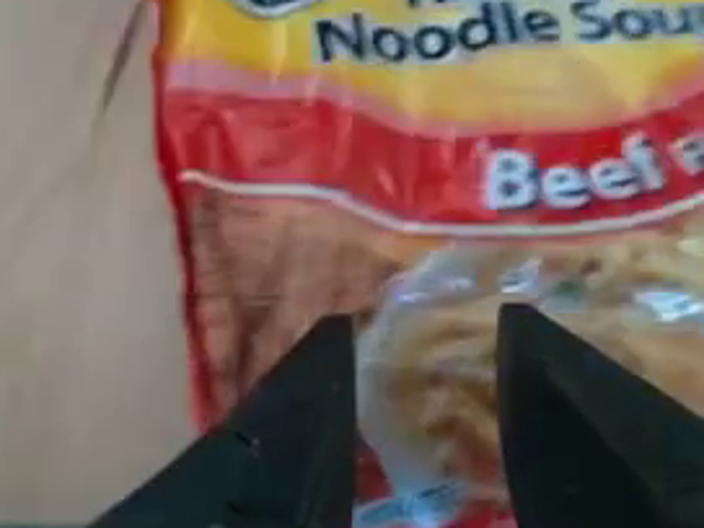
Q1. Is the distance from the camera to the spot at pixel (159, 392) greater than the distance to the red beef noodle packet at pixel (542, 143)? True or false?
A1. true

